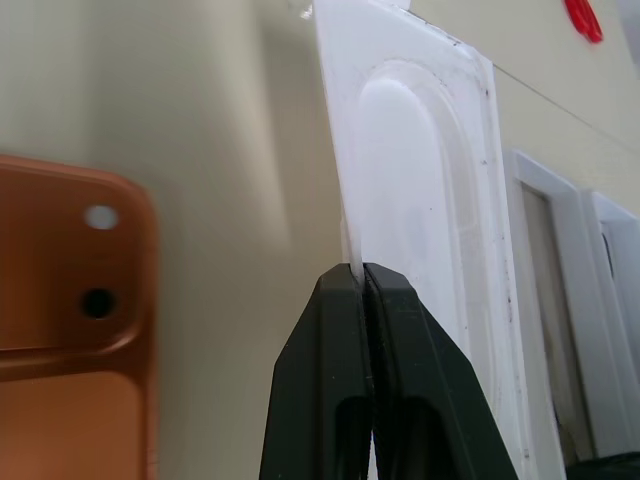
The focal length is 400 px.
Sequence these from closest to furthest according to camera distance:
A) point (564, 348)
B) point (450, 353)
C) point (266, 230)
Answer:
point (450, 353) < point (266, 230) < point (564, 348)

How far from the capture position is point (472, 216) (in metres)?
0.149

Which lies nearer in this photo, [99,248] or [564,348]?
[99,248]

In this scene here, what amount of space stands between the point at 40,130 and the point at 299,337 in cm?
9.7

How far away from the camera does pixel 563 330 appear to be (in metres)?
0.272

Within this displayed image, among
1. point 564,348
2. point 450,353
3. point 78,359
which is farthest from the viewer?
point 564,348

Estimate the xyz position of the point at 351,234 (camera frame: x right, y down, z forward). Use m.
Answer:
(0.008, -0.002, 0.097)

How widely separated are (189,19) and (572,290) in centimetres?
30.0

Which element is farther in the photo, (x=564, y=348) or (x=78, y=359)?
(x=564, y=348)

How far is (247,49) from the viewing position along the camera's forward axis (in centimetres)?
15.9

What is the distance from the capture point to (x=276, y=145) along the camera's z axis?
0.156m

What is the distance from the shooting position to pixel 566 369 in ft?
0.864

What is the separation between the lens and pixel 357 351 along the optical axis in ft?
0.211

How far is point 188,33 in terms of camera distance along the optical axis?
0.144 meters

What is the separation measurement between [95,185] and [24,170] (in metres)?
0.015

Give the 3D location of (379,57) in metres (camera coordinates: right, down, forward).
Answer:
(0.020, -0.062, 0.132)

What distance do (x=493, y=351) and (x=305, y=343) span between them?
10.2 centimetres

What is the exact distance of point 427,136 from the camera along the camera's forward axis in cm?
14.6

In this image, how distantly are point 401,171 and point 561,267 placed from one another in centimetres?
22.0

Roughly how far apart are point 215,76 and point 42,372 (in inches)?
4.40

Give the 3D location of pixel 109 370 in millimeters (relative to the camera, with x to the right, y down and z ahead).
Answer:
(-51, 31, 95)

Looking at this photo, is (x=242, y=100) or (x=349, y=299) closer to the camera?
(x=349, y=299)

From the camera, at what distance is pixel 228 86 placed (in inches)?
5.89
